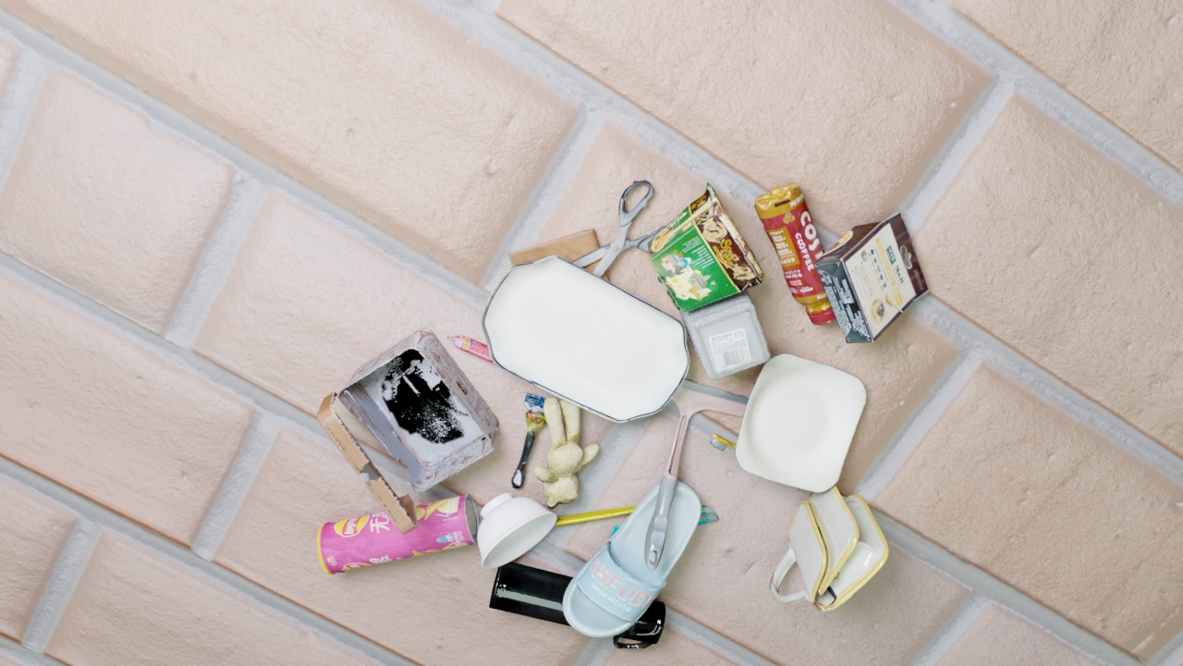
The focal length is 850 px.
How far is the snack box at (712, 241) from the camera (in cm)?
100.6
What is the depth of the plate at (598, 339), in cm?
105.2
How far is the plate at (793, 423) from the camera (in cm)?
110.0
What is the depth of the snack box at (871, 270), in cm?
102.7
